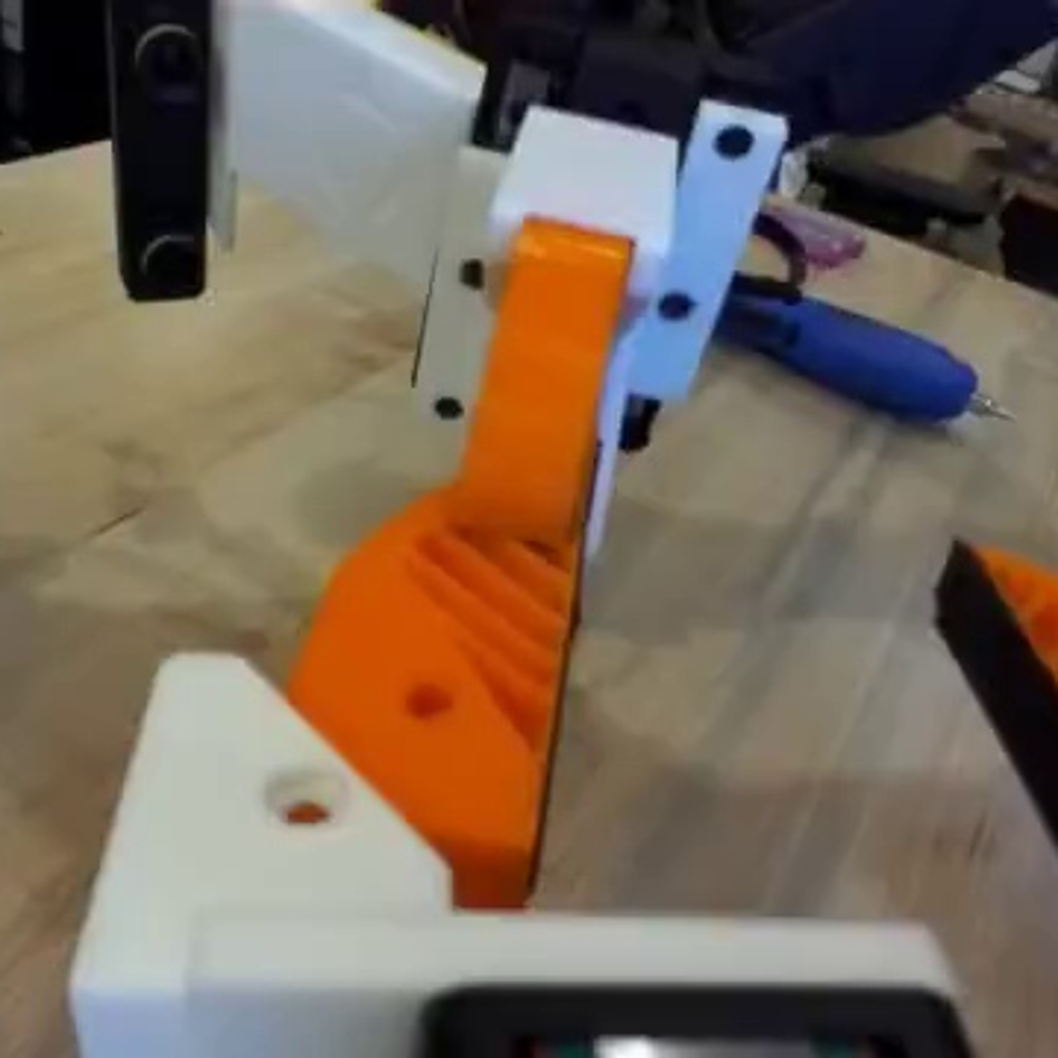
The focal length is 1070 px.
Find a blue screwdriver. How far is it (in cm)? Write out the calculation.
Position in the image: (874, 362)
Edges: (854, 397), (883, 323)
Span in the image = √((883 - 854)² + (397 - 323)²) = 79 px
True span ≈ 4.5 cm
Distance from the camera = focal length × true span / span in the image = 1070 × 4.5 / 79 = 60.9 cm
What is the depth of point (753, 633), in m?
0.451
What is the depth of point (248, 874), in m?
0.099
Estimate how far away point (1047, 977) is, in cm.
33.9
